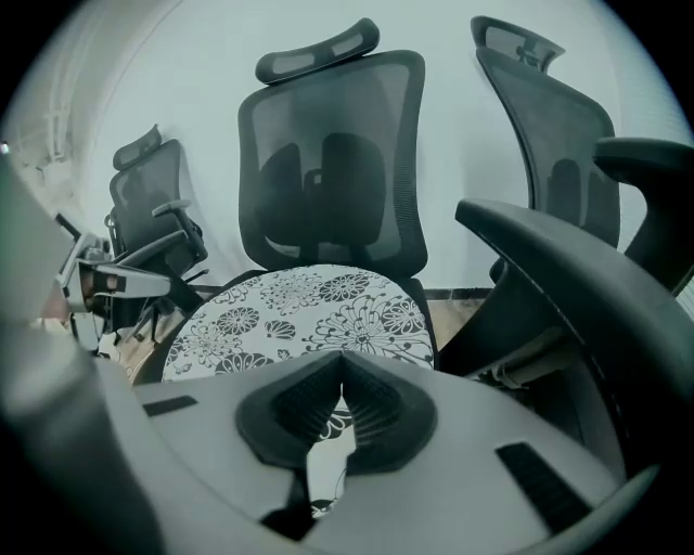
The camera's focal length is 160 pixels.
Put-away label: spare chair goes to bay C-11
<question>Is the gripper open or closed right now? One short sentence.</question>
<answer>The fingertips meet at the front, so it looks closed.</answer>
<question>What is the depth value of the surface at <435, 190> (millimeters)? Leave out the unit.</question>
<answer>515</answer>
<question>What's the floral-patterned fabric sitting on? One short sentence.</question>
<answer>It's on the seat of the middle chair.</answer>
<question>What's the camera depth reading for the surface at <316, 275> (millimeters)? Leave out the unit.</question>
<answer>343</answer>
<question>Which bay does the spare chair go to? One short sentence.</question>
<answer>The spare chair goes to bay C-11.</answer>
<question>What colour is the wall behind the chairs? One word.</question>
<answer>White</answer>
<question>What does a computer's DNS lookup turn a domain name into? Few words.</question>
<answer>An IP address</answer>
